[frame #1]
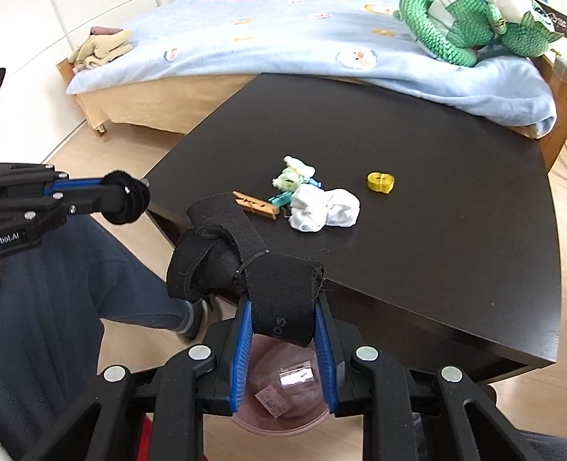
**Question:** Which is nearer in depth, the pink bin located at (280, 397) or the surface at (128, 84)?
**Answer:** the pink bin located at (280, 397)

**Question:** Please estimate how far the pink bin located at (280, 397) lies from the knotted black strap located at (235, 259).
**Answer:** roughly 47.1 centimetres

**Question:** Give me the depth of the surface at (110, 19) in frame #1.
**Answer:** roughly 132.5 centimetres

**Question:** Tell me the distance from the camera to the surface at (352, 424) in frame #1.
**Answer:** roughly 46.8 centimetres

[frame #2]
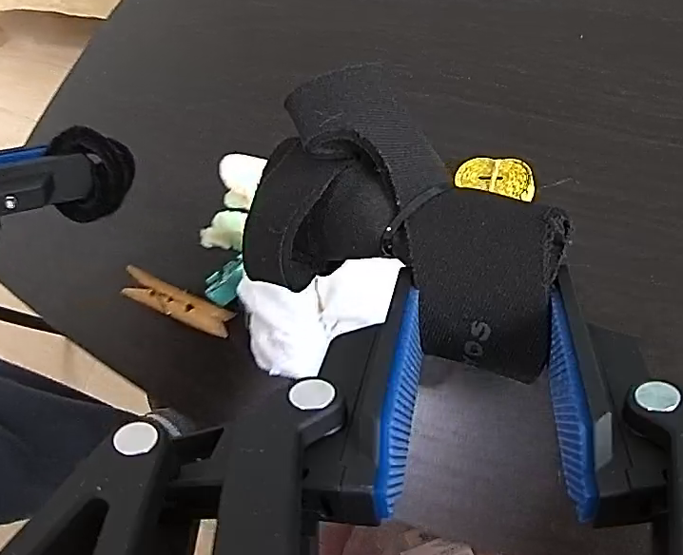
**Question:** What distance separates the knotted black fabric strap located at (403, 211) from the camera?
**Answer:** roughly 11.9 centimetres

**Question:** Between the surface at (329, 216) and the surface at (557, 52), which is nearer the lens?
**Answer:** the surface at (329, 216)

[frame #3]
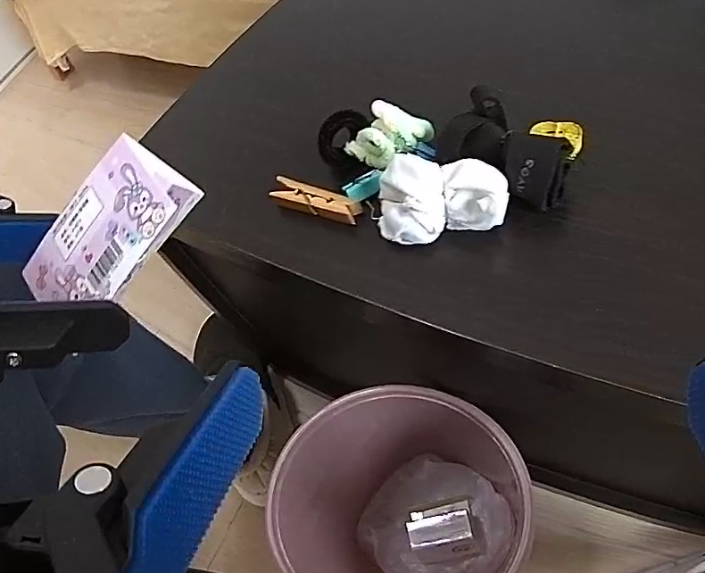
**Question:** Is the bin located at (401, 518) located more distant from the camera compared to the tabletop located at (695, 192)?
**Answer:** yes

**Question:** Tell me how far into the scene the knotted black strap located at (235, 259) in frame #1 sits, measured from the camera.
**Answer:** roughly 12.5 centimetres

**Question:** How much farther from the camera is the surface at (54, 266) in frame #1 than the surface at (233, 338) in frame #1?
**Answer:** roughly 12.8 centimetres

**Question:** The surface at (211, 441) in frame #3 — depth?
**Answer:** roughly 9.6 centimetres

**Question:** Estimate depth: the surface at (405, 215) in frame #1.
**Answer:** roughly 29.1 centimetres

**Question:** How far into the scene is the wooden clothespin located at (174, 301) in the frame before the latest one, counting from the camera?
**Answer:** roughly 25.6 centimetres

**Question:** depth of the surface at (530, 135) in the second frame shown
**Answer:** roughly 23.2 centimetres

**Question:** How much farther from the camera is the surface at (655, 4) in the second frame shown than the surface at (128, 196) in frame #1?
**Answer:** 7.0 centimetres

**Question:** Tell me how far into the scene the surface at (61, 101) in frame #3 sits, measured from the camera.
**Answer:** roughly 138.0 centimetres

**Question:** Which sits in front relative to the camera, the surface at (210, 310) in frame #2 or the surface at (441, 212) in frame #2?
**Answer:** the surface at (441, 212) in frame #2

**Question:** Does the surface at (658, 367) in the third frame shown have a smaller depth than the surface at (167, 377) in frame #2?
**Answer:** yes

